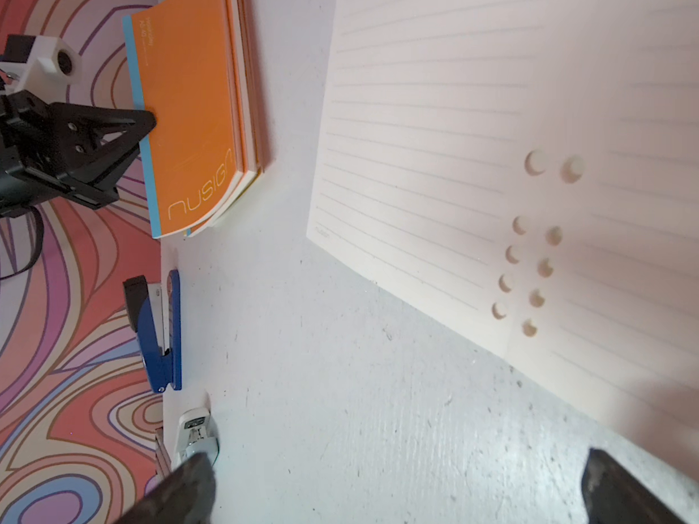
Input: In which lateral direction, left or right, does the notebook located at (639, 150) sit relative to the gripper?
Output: Right.
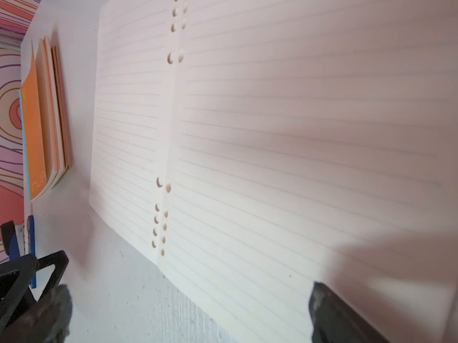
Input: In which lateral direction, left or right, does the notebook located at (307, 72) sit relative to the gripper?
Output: Right.
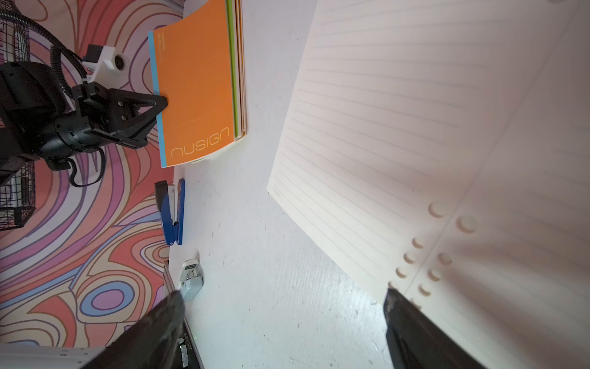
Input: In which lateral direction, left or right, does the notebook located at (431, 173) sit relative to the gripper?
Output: Right.
